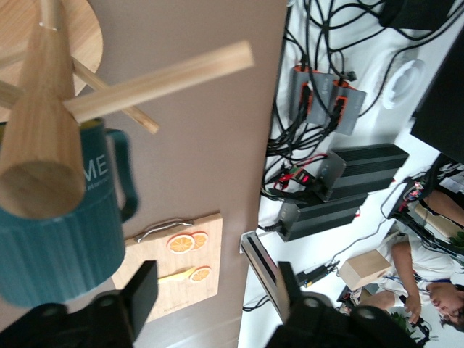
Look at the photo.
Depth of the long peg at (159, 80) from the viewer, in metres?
about 0.112 m

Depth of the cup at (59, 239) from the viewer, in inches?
about 5.8 in

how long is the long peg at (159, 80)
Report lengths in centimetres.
about 7.6 cm

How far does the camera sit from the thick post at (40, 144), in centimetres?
about 8.7 cm

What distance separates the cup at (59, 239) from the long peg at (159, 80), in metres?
about 0.100 m

